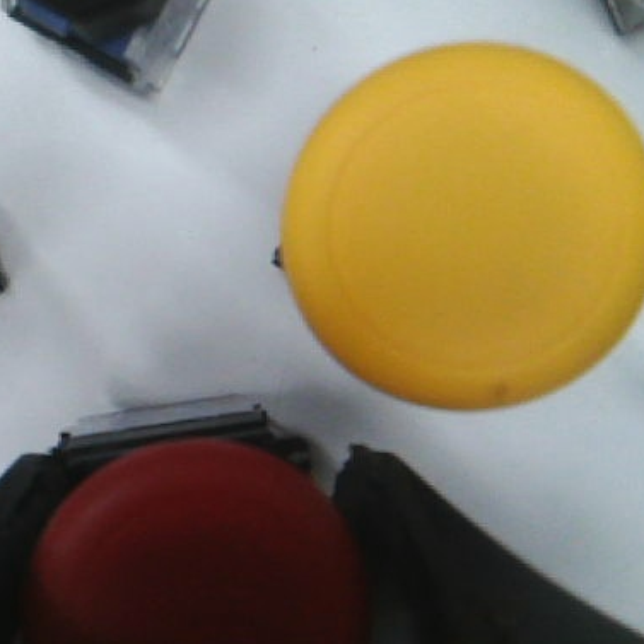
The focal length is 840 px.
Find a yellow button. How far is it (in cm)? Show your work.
Pixel: (472, 226)
Opposite edges: (472, 43), (472, 409)
Apparent size = 409 − 43 = 366 px
Real size ≈ 3.8 cm
Depth = focal length × real size ÷ apparent size = 840 × 3.8 ÷ 366 = 8.7 cm
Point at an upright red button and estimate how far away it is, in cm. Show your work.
Pixel: (192, 603)
Opposite edges: (29, 601), (364, 601)
Apparent size = 364 − 29 = 335 px
Real size ≈ 3.8 cm
Depth = focal length × real size ÷ apparent size = 840 × 3.8 ÷ 335 = 9.5 cm
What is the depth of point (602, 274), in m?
0.08
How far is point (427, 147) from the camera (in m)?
0.09
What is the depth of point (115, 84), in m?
0.17
